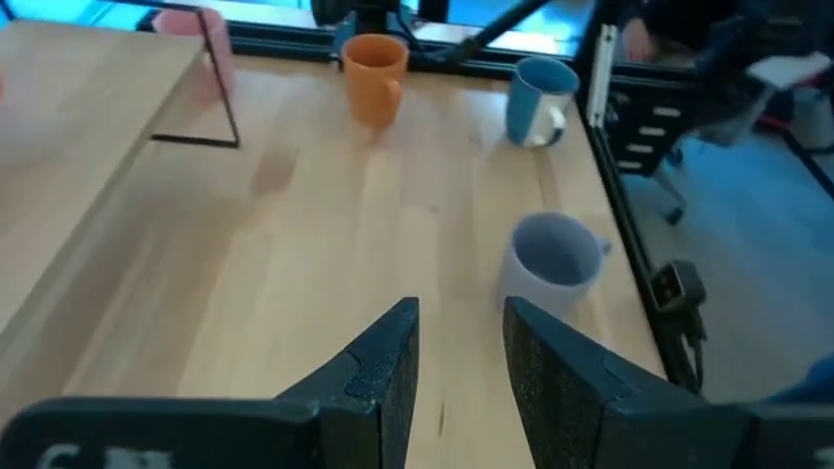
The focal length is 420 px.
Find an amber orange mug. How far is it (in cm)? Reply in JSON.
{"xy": [374, 54], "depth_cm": 60.9}
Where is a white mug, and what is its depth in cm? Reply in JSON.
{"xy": [554, 255], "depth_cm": 44.8}
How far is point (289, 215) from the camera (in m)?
0.511
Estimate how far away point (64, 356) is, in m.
0.383
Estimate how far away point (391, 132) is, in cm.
62.8
